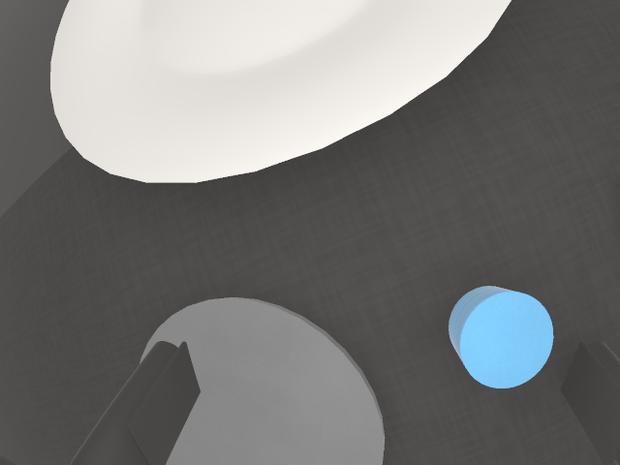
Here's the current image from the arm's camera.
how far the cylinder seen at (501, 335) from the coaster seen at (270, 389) I'd say 70 mm.
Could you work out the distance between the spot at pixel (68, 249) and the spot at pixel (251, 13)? About 129 mm apart.
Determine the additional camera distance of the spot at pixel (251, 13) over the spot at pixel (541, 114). By about 27 mm.
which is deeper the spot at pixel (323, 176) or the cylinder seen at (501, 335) The spot at pixel (323, 176), it's more distant.
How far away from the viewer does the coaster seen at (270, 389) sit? 104 mm.
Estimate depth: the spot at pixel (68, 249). Maybe 139 mm.
